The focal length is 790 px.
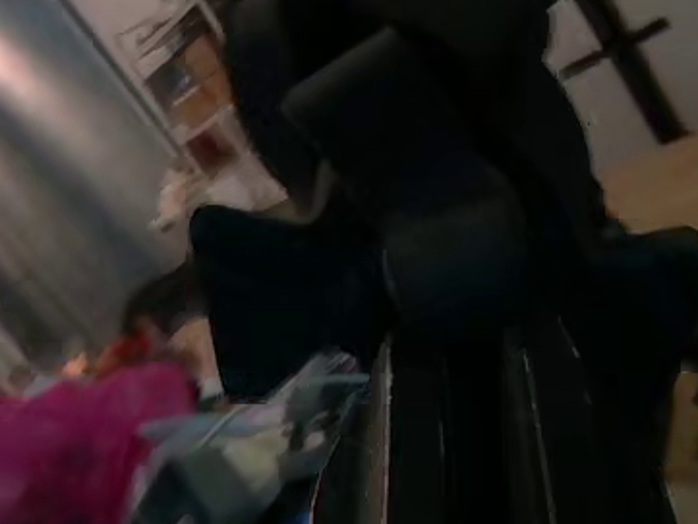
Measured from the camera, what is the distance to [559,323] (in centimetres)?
8.7

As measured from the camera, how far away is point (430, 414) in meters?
0.079

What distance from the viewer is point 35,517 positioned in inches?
17.17

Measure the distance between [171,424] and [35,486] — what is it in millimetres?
94

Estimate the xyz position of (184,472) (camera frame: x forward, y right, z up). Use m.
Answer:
(0.328, -0.066, -0.085)

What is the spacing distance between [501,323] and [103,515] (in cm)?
40.7

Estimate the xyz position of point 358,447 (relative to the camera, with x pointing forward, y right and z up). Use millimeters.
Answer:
(77, 1, -18)

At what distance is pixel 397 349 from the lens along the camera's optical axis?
0.282ft

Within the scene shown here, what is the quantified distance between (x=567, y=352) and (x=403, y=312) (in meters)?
0.019

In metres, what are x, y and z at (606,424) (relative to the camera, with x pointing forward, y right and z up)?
(0.073, 0.024, -0.015)

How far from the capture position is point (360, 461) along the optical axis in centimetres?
7.5

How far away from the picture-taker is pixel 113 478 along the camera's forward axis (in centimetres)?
45.9

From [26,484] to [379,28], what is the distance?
41.3 centimetres

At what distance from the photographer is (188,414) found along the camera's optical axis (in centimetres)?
54.0

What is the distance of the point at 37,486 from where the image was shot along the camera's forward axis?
0.444 meters

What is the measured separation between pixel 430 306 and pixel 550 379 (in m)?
0.022

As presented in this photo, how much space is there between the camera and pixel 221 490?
334 mm
